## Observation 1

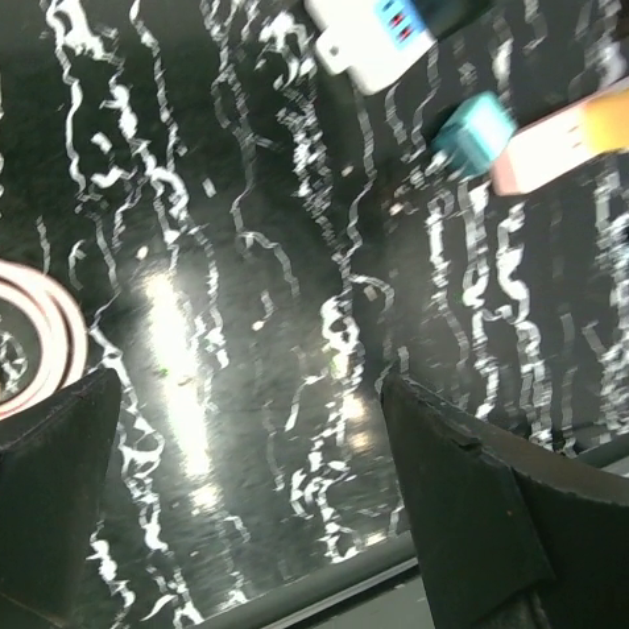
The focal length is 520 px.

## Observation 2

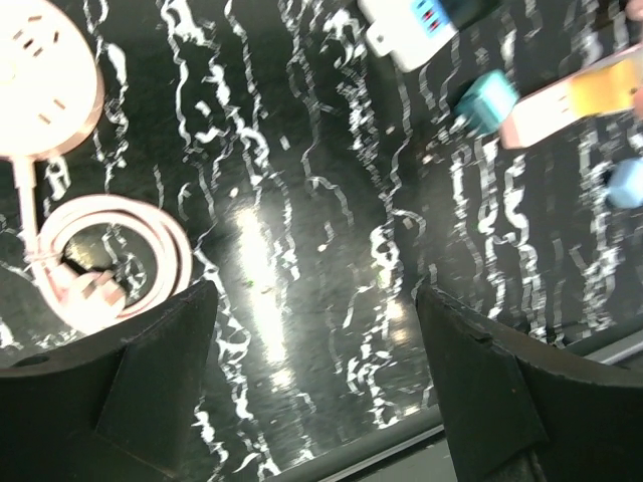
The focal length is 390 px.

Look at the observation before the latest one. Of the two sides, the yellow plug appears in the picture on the right.
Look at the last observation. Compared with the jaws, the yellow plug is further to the right in the image.
